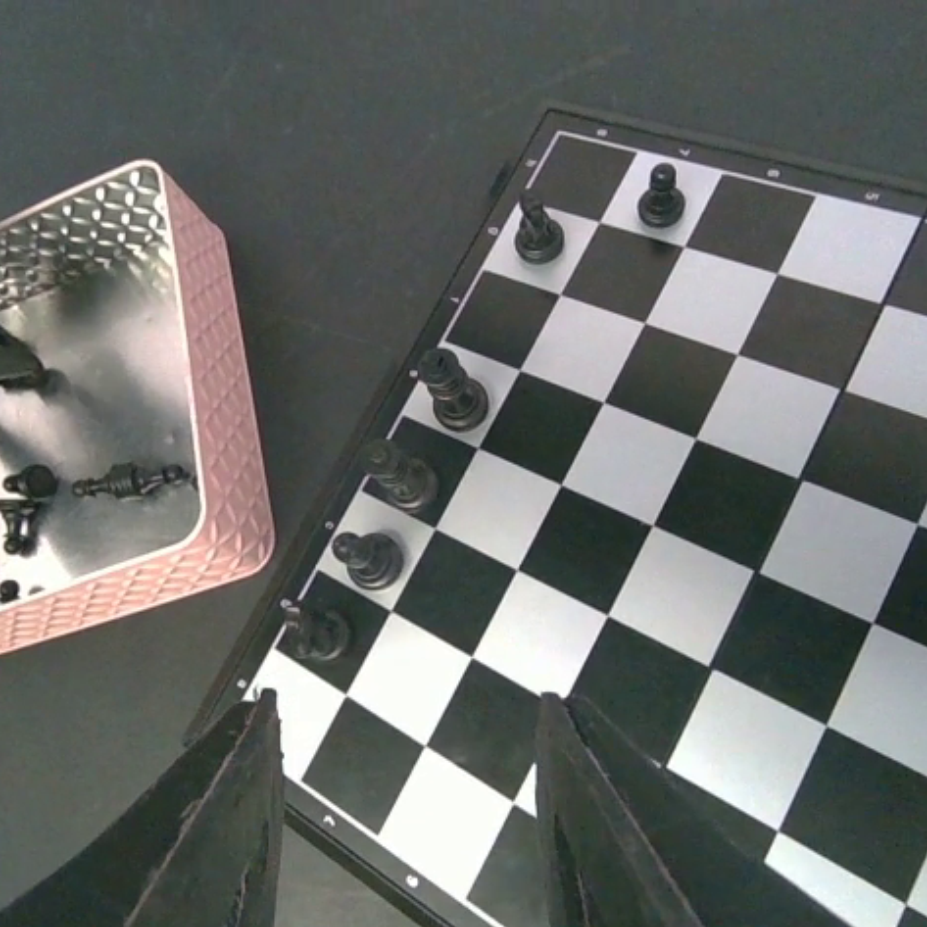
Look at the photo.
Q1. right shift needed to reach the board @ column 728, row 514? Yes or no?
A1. yes

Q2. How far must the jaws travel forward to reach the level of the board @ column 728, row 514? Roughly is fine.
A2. 13 cm

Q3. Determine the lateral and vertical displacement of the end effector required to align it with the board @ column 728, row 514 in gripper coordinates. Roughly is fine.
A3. 10 cm to the right, 4 cm down

